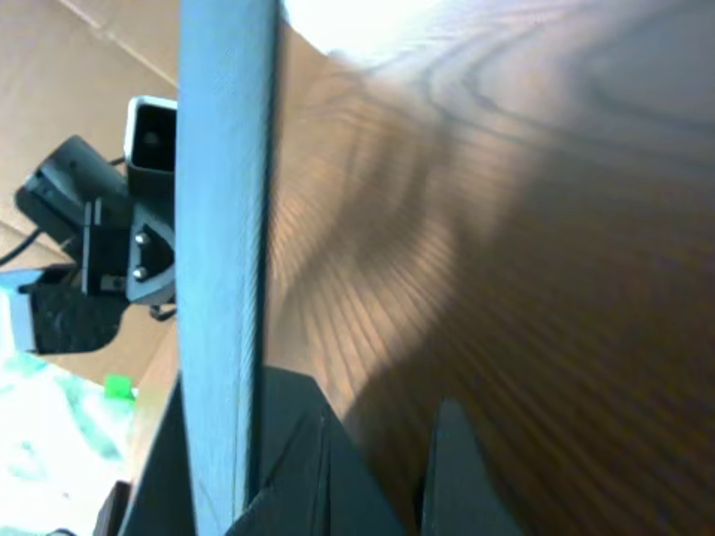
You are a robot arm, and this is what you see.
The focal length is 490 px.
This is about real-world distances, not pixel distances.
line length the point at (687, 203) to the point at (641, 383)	7 centimeters
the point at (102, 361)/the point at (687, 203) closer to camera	the point at (687, 203)
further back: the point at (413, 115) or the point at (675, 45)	the point at (413, 115)
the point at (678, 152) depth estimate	19 centimeters
